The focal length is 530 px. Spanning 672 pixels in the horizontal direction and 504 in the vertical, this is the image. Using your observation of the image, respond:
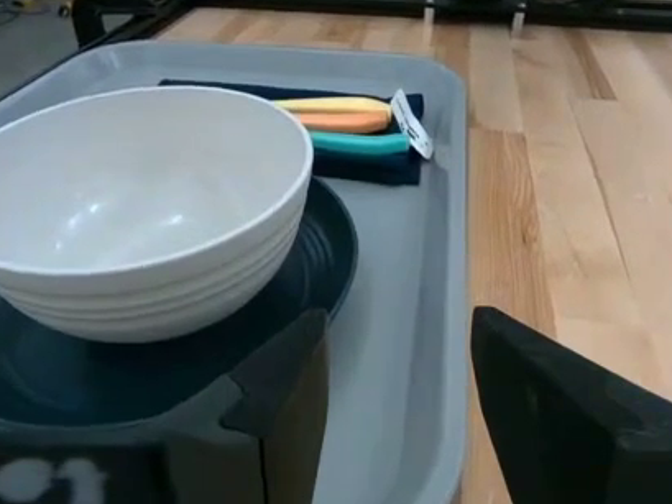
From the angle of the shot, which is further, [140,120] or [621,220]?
[621,220]

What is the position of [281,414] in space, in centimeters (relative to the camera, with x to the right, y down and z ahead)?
(-0.6, 2.0, 6.5)

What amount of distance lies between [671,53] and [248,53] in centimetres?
45.2

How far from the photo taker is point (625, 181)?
360mm

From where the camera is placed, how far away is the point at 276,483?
6.4cm

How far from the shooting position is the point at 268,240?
0.201 metres

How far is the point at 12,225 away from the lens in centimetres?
23.6

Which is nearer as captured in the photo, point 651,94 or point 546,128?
point 546,128

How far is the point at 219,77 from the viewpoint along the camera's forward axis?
502 millimetres

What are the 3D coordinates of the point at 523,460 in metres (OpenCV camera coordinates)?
(0.029, 0.032, 0.082)

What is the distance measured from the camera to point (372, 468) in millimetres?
203

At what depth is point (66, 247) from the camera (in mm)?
255

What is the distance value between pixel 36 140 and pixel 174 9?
0.477m

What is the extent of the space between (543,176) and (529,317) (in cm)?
14.3

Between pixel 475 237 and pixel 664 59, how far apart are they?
0.402 m

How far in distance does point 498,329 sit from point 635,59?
57.4 cm

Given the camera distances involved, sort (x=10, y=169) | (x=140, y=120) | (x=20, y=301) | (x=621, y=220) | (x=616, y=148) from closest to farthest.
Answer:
1. (x=20, y=301)
2. (x=10, y=169)
3. (x=140, y=120)
4. (x=621, y=220)
5. (x=616, y=148)

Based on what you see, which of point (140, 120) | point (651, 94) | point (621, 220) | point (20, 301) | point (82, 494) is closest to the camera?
point (82, 494)

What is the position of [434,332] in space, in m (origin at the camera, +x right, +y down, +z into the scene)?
(0.044, 0.036, 0.236)

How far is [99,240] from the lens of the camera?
26.5cm

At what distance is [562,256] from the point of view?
29.9cm

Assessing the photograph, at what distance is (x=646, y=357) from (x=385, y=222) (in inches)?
6.14

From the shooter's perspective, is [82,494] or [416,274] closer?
[82,494]
